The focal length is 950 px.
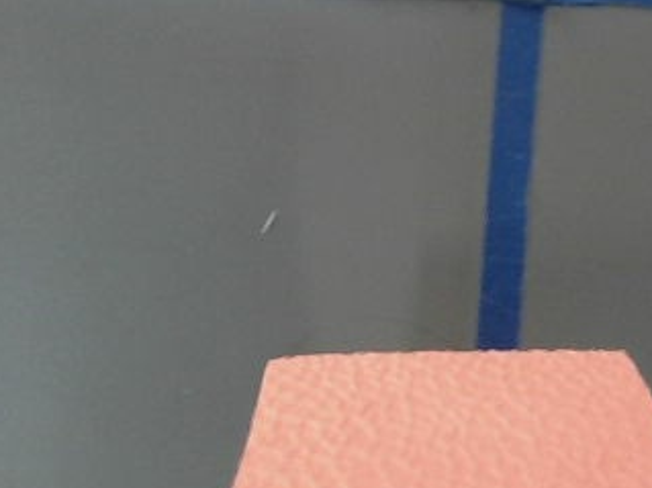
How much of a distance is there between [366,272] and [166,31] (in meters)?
0.072

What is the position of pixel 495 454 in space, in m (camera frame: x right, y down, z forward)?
(0.022, 0.027, 0.123)

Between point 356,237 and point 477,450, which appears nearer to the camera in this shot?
point 477,450

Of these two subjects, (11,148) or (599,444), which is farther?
(11,148)

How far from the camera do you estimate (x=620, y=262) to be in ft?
0.707

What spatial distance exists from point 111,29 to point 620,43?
0.116 metres

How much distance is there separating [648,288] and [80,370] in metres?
0.134

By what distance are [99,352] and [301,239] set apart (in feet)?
0.179

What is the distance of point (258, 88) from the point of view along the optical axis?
8.62 inches

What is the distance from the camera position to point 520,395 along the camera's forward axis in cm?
13.8

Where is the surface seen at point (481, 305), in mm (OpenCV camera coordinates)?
(36, 14, 219)

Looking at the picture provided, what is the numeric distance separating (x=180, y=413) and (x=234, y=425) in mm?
13

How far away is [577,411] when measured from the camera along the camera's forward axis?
13.3 cm

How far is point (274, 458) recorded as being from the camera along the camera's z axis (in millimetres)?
125

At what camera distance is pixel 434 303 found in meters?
0.220

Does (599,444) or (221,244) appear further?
(221,244)

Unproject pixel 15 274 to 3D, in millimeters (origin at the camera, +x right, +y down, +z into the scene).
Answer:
(-73, 7, 227)

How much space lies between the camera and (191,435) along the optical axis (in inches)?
8.94

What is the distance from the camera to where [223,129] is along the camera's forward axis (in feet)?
0.723

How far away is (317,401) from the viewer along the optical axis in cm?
14.1
